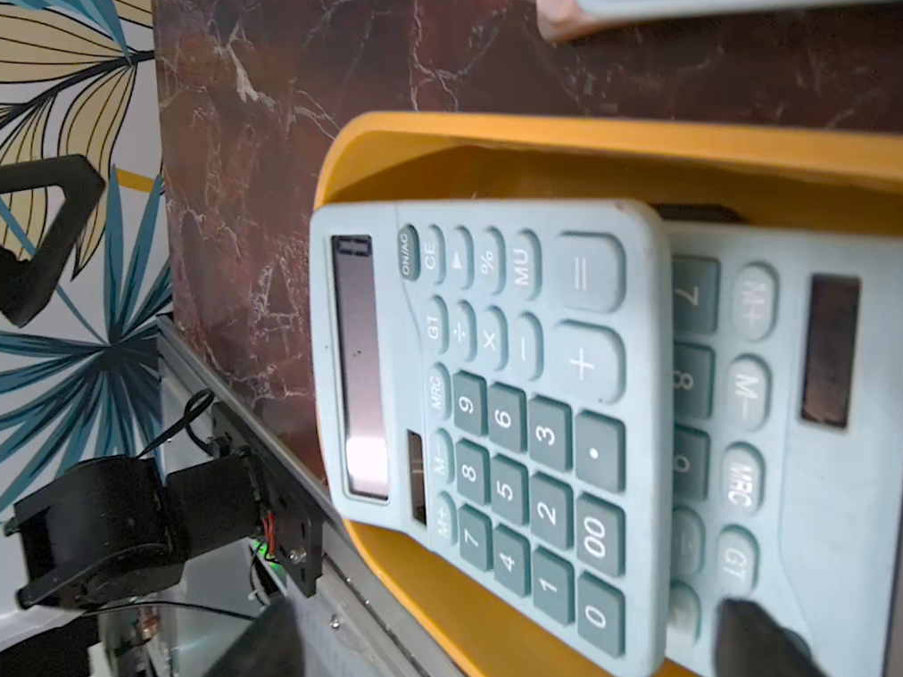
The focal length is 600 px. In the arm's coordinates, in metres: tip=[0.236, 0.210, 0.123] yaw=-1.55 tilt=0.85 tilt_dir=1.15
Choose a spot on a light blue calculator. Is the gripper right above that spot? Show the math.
Light blue calculator: pixel (660, 415)
Where the gripper would land: (742, 474)
Error right in the image ≈ -0.012 m
Error up in the image ≈ 0.016 m
Image right, in the arm's axes = (cos(yaw), sin(yaw)) = (cos(-1.55), sin(-1.55)) = (0.021, -1.000)
Image up, in the arm's axes = (-sin(yaw), cos(yaw)) = (1.000, 0.021)
Move = error right × image right + error up × image up = -0.012 × (0.021, -1.000) + 0.016 × (1.000, 0.021) = (0.016, 0.012) m
Target = tip + move = (0.236, 0.210) + (0.016, 0.012) = (0.252, 0.222) m
Distance to move = √(0.016² + 0.012²) = 0.02000 m
Lined up (within 0.02 m)? 0.02000 ≥ 0.02, so no
